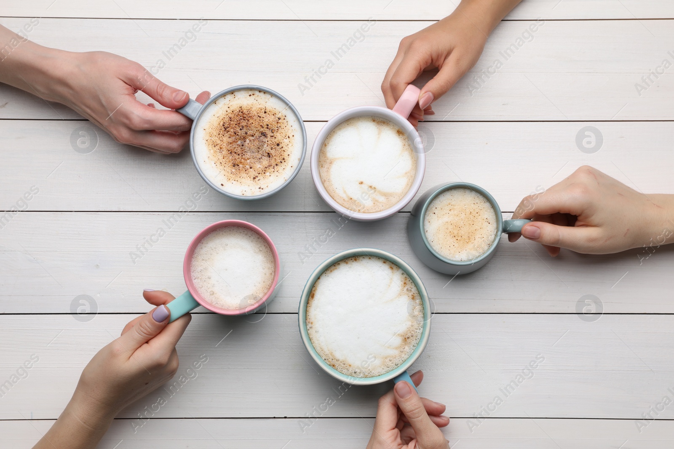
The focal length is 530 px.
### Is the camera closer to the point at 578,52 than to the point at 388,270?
no

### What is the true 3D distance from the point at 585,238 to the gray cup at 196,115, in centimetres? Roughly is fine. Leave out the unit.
37

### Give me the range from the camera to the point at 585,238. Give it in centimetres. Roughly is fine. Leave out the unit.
48

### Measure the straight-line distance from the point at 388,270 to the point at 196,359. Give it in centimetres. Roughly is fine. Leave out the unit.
21

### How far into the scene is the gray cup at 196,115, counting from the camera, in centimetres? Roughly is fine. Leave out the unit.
48

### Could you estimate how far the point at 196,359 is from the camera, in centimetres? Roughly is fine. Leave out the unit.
52

